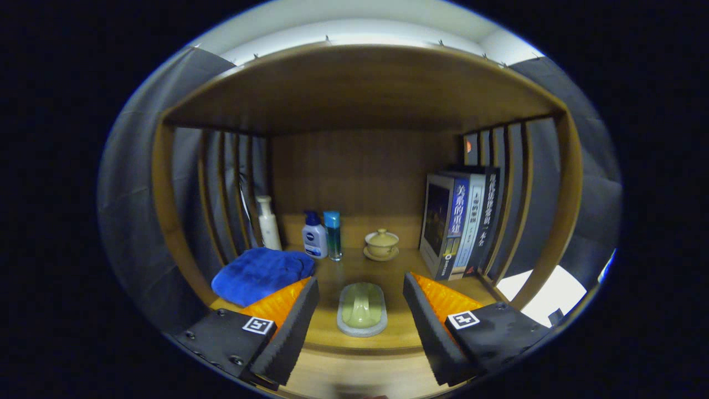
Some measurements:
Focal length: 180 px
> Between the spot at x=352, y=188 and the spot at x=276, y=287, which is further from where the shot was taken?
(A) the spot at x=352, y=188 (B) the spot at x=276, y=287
A
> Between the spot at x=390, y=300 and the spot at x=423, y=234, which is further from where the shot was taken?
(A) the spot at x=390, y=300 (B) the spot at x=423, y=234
B
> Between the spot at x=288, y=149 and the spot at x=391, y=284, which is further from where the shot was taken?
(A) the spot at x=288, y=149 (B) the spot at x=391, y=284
A
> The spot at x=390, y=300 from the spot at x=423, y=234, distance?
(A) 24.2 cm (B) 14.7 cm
A
